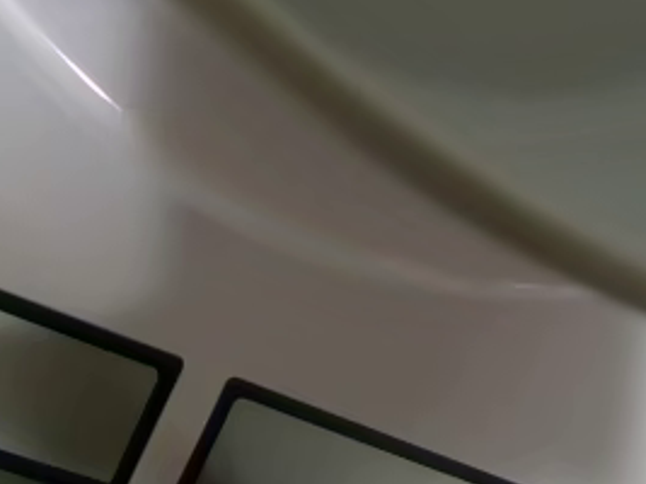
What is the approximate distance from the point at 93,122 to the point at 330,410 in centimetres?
4.2

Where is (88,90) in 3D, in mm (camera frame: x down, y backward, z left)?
(-16, -80, 24)

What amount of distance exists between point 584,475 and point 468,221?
3.7cm

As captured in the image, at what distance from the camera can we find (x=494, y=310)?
0.098 metres

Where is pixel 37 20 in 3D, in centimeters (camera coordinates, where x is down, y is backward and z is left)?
(-2.2, -7.8, 2.9)

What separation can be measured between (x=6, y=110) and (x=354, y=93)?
39 mm

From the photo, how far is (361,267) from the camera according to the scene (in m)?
0.091

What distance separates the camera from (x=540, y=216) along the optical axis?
10.0 centimetres

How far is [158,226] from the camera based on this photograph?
8.3 centimetres

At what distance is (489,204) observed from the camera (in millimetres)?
97

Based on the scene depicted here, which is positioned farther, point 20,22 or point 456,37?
point 456,37

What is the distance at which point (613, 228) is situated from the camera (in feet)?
0.337

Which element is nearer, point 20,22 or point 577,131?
point 20,22

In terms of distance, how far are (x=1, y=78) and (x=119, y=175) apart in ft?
0.050

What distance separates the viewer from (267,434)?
90mm

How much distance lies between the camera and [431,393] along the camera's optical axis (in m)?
0.096

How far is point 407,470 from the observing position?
9.6 centimetres

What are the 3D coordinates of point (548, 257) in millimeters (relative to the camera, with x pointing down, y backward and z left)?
(2, -100, -27)

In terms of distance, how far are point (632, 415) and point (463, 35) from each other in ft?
0.173

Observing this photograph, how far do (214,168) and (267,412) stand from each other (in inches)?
1.12

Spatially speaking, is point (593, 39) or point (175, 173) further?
point (593, 39)
